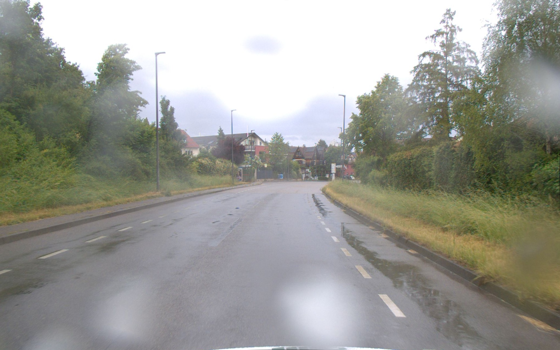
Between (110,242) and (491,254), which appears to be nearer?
(491,254)

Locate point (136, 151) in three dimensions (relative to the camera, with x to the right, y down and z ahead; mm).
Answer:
(-9843, -1289, 31333)

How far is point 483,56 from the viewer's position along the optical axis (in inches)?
657

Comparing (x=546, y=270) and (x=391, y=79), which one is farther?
(x=391, y=79)

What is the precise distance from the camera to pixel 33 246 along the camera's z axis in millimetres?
9521

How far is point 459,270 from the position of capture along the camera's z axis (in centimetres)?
759

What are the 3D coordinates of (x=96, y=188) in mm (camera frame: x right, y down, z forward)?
(-8699, 729, 21779)

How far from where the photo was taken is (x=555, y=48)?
47.7ft

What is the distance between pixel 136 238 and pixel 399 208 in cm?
810

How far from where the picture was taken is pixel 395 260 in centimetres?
861

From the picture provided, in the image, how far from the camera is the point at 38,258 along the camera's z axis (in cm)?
823

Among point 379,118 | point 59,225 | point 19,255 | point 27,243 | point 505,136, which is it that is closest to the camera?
point 19,255

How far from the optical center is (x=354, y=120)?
2055 inches

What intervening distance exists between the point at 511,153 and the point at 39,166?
17802 millimetres

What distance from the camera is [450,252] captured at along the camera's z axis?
829 cm

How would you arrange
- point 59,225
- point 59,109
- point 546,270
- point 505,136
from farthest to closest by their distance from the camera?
1. point 59,109
2. point 505,136
3. point 59,225
4. point 546,270

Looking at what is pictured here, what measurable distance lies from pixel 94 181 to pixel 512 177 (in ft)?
59.2

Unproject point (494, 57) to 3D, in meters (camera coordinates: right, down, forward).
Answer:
(6.66, -3.48, 14.93)

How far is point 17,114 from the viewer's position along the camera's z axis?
23.6 m

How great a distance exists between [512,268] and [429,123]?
27.8 meters

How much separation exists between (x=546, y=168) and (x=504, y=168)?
4.07m

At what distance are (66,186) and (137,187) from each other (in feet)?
20.5

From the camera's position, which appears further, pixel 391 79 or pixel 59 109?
pixel 391 79
